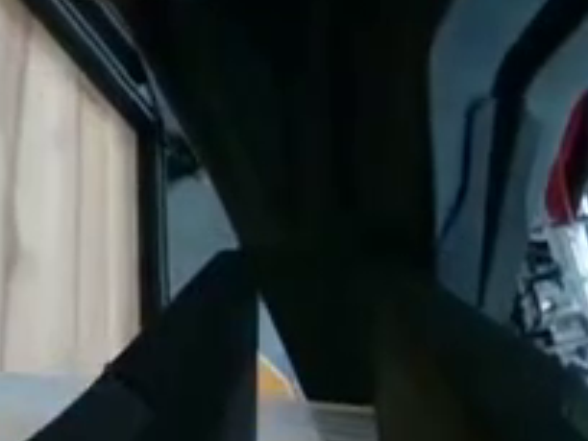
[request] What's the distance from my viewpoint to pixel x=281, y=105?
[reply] 4 inches
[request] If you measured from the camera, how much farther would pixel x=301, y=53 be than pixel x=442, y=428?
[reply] 1 inch
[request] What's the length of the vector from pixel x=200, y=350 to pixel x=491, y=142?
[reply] 2 inches
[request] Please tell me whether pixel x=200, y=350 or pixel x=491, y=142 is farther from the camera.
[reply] pixel x=491, y=142
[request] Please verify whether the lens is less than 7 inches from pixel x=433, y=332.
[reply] yes
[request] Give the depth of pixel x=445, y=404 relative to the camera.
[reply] 3 inches
